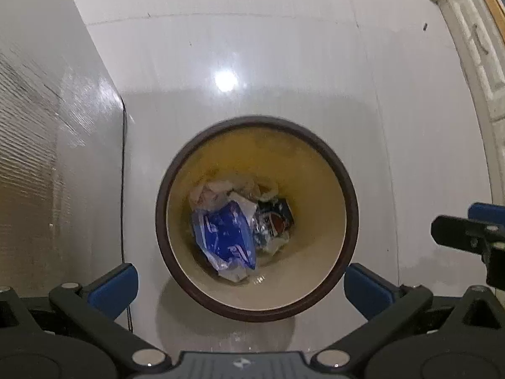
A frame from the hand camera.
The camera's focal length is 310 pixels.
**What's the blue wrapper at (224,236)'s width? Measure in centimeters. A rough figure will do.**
8

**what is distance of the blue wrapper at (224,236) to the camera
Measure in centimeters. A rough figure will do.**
49

